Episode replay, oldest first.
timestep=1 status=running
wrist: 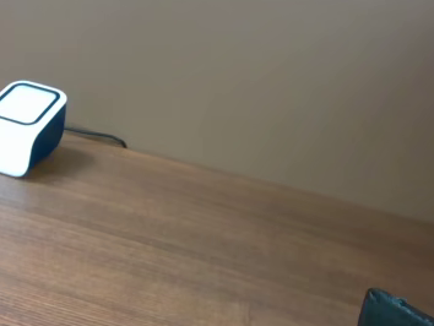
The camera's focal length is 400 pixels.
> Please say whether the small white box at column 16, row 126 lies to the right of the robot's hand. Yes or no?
No.
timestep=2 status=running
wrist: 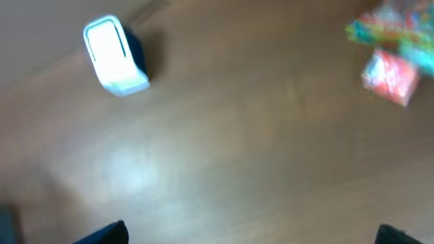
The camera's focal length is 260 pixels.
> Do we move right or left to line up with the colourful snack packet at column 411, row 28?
Right.
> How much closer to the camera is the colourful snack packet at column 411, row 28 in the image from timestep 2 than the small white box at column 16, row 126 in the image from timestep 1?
108mm.
